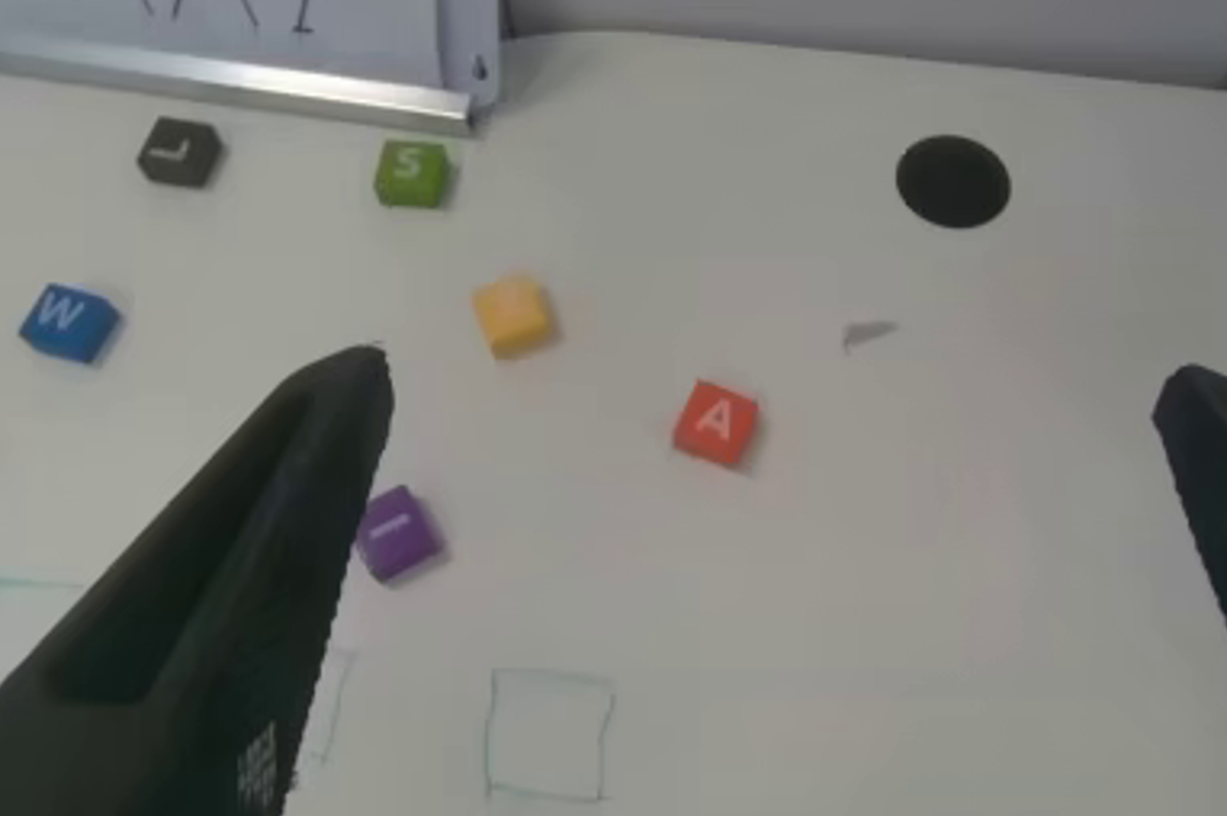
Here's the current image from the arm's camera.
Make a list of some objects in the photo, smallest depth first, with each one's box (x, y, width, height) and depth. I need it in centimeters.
1. purple letter cube: [357, 485, 83, 96]; 43.7 cm
2. red letter cube: [675, 382, 83, 84]; 46.2 cm
3. blue letter cube: [19, 283, 100, 80]; 47.7 cm
4. yellow cube: [472, 273, 80, 87]; 48.2 cm
5. green letter cube: [376, 141, 74, 68]; 51.4 cm
6. black letter cube: [138, 119, 84, 71]; 51.7 cm

